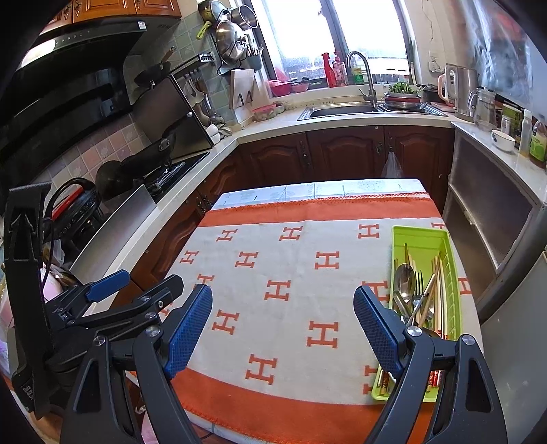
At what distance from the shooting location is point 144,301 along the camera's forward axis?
4.42 inches

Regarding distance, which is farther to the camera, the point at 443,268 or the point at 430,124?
the point at 430,124

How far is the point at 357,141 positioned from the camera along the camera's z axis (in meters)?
0.870

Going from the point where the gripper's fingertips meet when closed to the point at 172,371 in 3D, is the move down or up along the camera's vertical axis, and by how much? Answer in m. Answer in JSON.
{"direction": "down", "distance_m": 0.017}

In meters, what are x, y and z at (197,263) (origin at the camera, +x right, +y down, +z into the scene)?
(-0.214, 0.073, 0.486)

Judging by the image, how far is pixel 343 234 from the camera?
44.2cm

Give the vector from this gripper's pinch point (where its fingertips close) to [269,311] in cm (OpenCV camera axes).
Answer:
(-2.4, 9.9, 21.8)

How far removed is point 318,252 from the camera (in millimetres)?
421

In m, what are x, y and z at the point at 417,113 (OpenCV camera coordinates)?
(0.661, -0.595, 0.749)

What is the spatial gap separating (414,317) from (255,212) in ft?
1.538

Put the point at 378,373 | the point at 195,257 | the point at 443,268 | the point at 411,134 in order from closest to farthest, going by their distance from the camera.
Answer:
the point at 378,373, the point at 443,268, the point at 195,257, the point at 411,134

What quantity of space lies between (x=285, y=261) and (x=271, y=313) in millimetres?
118

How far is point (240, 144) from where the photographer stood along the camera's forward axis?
3.273ft

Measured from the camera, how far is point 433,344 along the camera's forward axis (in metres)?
0.062

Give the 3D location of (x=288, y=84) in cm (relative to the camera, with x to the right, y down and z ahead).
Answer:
(3.8, -105.4, 120.2)

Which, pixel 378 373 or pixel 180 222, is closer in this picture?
pixel 378 373

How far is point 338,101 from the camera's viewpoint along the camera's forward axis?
1194 millimetres

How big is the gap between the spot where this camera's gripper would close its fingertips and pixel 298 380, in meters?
0.210

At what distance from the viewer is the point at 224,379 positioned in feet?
0.864

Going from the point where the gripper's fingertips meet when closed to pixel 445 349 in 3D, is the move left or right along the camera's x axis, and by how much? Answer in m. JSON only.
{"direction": "right", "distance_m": 0.069}

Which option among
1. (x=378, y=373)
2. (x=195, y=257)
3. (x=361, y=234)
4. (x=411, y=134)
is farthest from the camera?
(x=411, y=134)

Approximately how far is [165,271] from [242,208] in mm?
317

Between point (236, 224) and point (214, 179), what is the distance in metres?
0.375

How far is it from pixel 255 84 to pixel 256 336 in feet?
4.640

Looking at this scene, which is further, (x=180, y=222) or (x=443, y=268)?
(x=180, y=222)

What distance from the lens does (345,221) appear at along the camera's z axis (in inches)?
18.50

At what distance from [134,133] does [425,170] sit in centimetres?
160.5
